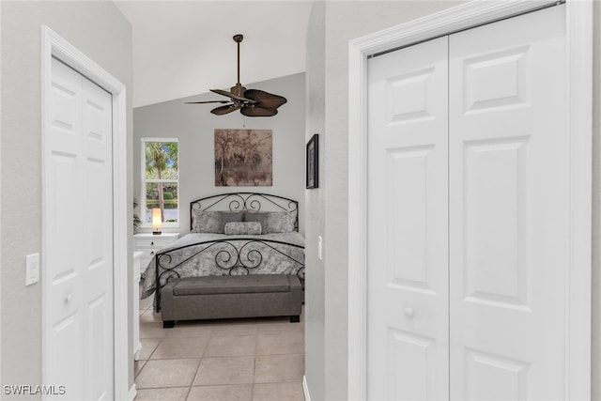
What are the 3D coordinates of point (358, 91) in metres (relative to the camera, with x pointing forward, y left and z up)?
(1.61, -0.25, 0.47)

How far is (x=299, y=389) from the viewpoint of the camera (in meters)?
2.60

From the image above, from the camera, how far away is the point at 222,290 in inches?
149

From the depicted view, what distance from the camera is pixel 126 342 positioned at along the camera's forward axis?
7.80 ft

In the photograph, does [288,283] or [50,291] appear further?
[288,283]

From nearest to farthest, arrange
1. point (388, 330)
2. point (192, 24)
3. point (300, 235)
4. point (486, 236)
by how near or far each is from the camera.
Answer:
point (486, 236) < point (388, 330) < point (192, 24) < point (300, 235)

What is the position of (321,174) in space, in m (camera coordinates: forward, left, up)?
(1.89, -0.11, 0.13)

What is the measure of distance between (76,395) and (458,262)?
193 centimetres

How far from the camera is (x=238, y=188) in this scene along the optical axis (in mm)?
6188

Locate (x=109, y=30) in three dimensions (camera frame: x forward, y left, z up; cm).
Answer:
(214, 109, 97)

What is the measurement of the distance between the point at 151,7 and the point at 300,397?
109 inches

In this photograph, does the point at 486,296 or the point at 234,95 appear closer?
the point at 486,296

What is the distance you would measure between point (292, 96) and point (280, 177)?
135cm

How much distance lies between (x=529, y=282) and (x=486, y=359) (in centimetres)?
34

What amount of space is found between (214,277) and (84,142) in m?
2.32

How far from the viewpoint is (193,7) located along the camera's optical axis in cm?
272

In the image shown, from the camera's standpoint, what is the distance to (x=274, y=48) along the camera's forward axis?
166 inches

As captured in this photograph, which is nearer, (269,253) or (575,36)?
(575,36)

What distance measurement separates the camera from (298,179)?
6.21 meters

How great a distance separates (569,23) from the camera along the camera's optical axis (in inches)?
45.1

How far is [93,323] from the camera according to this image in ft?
6.81

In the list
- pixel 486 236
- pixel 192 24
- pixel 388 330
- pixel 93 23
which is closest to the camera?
pixel 486 236

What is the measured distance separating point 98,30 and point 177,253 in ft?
8.23
